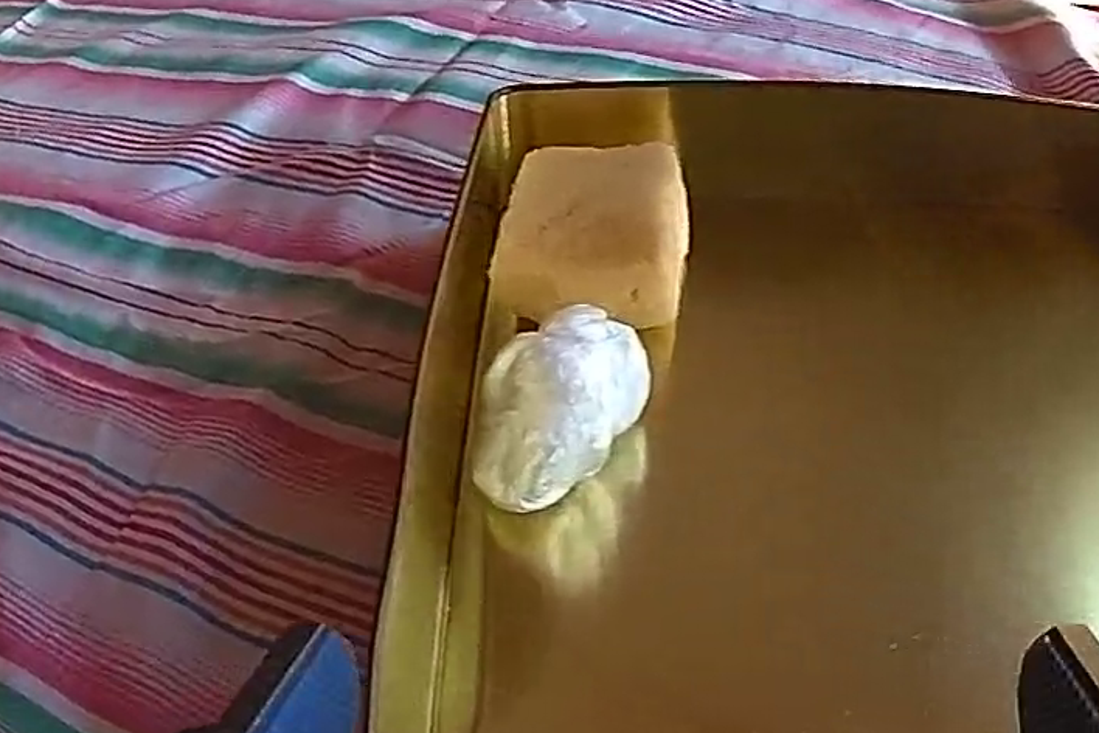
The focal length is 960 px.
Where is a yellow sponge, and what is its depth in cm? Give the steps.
Position in the image: (599, 224)
Edge pixels: (497, 235), (688, 235)
Size in pixels = 688 − 497 = 191 px
True size ≈ 6.0 cm
Distance = focal length × true size / size in pixels = 960 × 6.0 / 191 = 30.2 cm
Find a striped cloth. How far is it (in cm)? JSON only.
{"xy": [39, 322], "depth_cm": 30.0}
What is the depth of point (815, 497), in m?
0.27
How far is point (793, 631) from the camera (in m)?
0.24
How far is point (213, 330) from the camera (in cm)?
30.4
